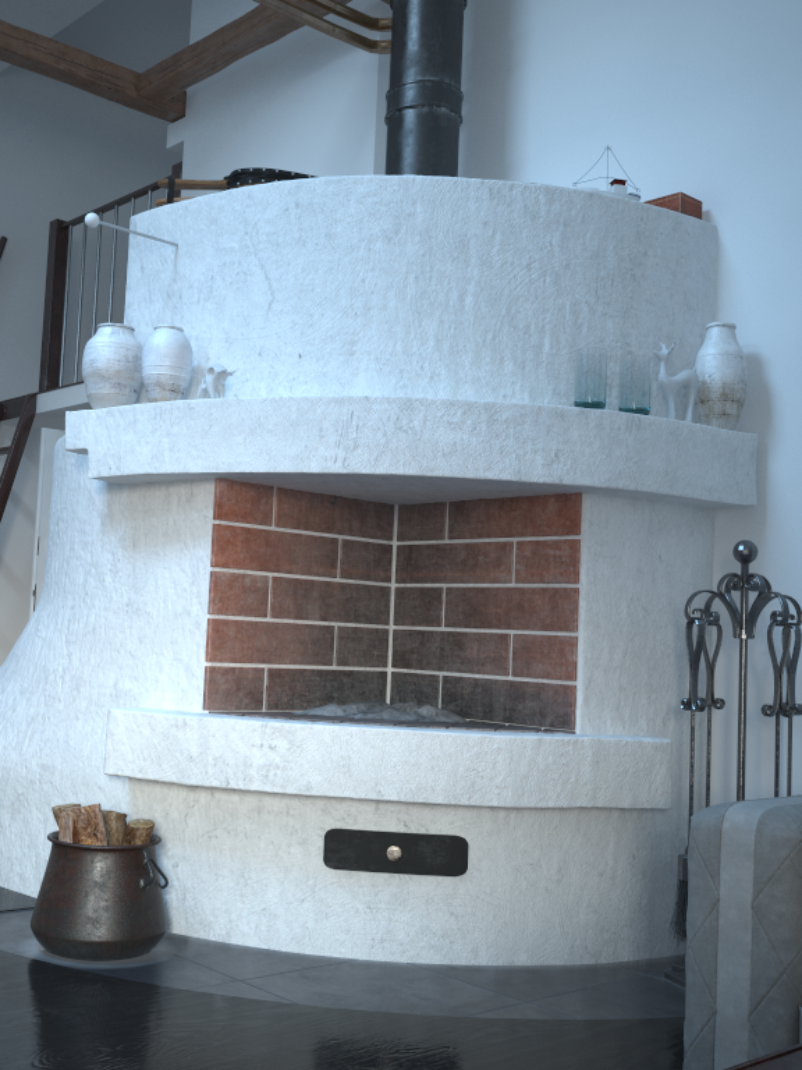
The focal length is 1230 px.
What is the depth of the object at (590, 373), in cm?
363.2
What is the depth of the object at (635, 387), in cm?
369.5
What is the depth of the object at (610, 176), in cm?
398.7
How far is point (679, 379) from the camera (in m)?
3.717
